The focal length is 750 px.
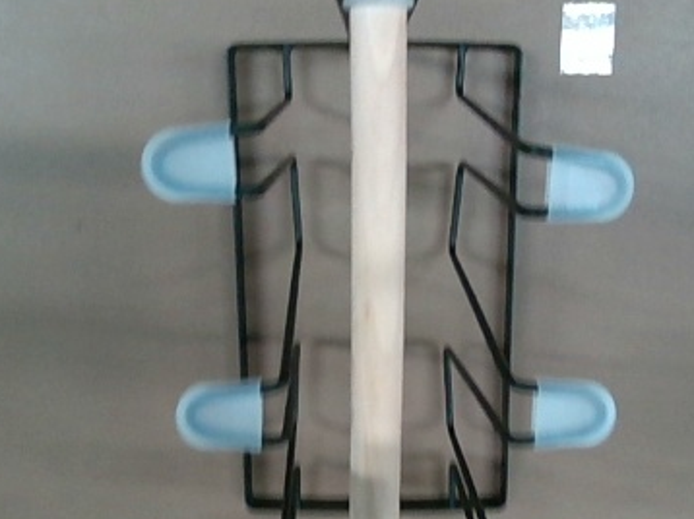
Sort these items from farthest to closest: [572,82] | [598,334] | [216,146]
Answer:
[598,334] → [572,82] → [216,146]

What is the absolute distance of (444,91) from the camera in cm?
34.5

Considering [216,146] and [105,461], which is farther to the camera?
[105,461]

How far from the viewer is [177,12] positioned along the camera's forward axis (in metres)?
0.342

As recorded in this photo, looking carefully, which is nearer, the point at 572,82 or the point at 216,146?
the point at 216,146

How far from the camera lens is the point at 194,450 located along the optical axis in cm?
38.5

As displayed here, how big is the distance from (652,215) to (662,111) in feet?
0.161

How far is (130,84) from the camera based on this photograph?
0.350 metres

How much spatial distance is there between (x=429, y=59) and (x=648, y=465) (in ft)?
0.765

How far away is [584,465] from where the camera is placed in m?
0.379

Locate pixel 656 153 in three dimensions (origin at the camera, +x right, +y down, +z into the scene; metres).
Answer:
(0.145, -0.050, 0.346)

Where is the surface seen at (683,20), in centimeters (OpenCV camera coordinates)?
(15.3, -10.9, 33.4)

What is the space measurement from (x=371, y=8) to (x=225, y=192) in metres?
0.064

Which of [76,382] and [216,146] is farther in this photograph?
[76,382]

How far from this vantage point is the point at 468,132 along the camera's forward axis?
1.142ft

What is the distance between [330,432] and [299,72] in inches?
6.98

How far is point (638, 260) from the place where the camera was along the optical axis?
357 millimetres

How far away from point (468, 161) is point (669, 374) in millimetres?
148

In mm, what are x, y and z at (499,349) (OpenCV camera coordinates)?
(75, 44, 365)

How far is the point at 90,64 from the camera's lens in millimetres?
348

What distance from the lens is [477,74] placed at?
1.124 ft

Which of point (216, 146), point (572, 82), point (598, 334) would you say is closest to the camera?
point (216, 146)

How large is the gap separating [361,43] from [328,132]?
177mm
